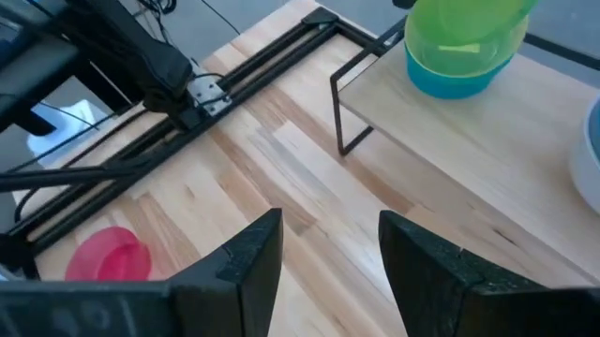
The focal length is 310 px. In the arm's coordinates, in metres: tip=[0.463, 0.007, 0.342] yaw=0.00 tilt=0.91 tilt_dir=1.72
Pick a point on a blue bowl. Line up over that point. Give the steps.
Blue bowl: pixel (442, 87)
Spot straight below the gripper: (361, 315)
Offset right in the picture ≈ 0.114 m
Offset up in the picture ≈ 0.216 m
Picture right, in the arm's axes = (cos(yaw), sin(yaw)) = (cos(0.00), sin(0.00)) = (1.000, 0.000)
Picture up, in the arm's axes = (-sin(yaw), cos(yaw)) = (0.000, 1.000)
Move = offset right × picture right + offset up × picture up = 0.114 × (1.000, 0.000) + 0.216 × (0.000, 1.000) = (0.114, 0.216) m
Target = tip + move = (0.463, 0.007) + (0.114, 0.216) = (0.577, 0.223) m
Length of the move = √(0.114² + 0.216²) = 0.244 m
Lined up before moving (within 0.02 m)? 0.244 ≥ 0.02, so no
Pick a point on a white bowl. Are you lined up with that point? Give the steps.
White bowl: pixel (584, 162)
Spot straight below the gripper: (361, 315)
Offset right in the picture ≈ 0.204 m
Offset up in the picture ≈ 0.100 m
Picture right, in the arm's axes = (cos(yaw), sin(yaw)) = (cos(0.00), sin(0.00)) = (1.000, 0.000)
Picture up, in the arm's axes = (-sin(yaw), cos(yaw)) = (0.000, 1.000)
Move = offset right × picture right + offset up × picture up = 0.204 × (1.000, 0.000) + 0.100 × (0.000, 1.000) = (0.204, 0.100) m
Target = tip + move = (0.463, 0.007) + (0.204, 0.100) = (0.667, 0.107) m
Length of the move = √(0.204² + 0.100²) = 0.227 m
Lined up (within 0.02 m)? 0.227 ≥ 0.02, so no
